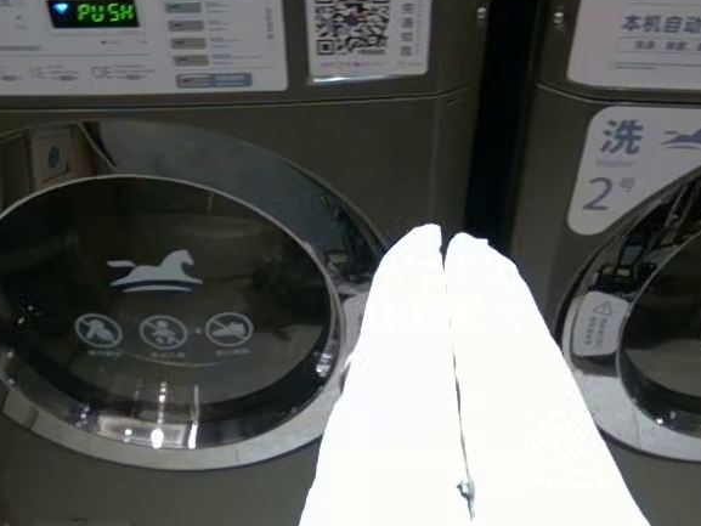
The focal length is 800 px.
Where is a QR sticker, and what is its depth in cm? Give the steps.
Location: (366, 13)
Edge pixels: (312, 29), (428, 27)
Size in pixels = sqrt((428 - 312)^2 + (29 - 27)^2) = 116 px
True size: about 9.7 cm
Distance from the camera = focal length * true size / size in pixels = 800 * 9.7 / 116 = 66.9 cm
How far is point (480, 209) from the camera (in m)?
0.894
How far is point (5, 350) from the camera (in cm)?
94.4
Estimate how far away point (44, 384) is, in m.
0.994
